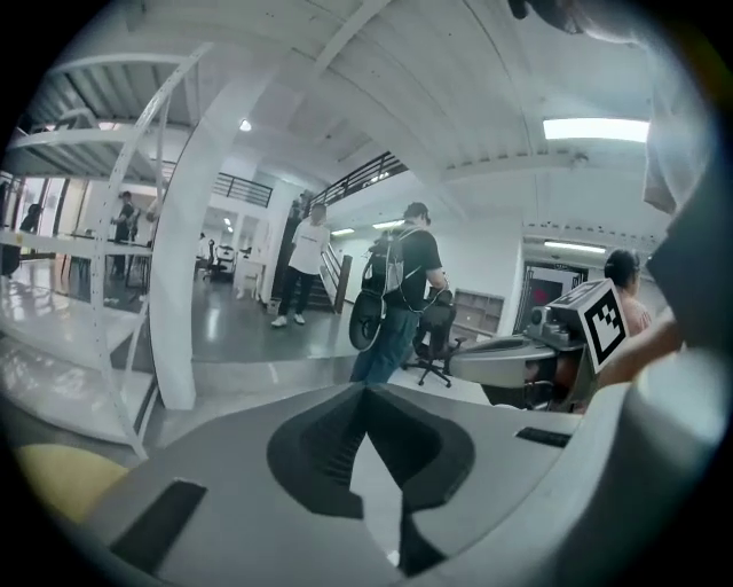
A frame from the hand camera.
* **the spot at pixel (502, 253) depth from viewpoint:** 247.0cm
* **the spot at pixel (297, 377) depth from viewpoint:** 141.3cm
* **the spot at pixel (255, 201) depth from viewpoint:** 524.6cm
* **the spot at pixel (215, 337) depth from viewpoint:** 130.1cm
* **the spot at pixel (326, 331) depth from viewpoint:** 236.7cm
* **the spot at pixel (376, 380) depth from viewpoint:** 138.6cm
